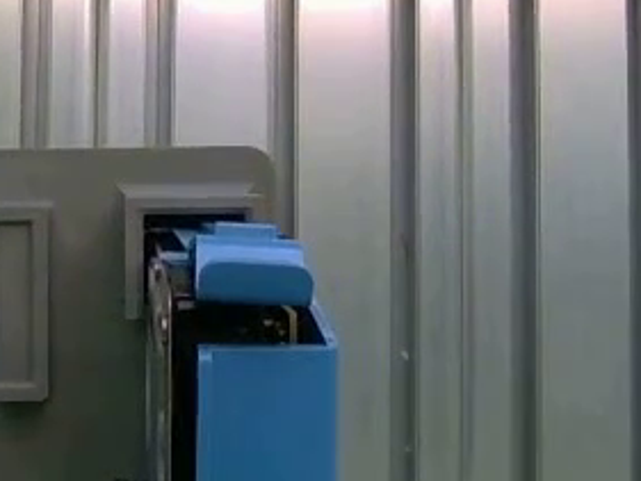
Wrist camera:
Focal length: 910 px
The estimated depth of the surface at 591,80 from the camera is 0.309 meters.
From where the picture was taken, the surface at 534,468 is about 0.315 meters away.
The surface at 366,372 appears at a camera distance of 0.301 meters.
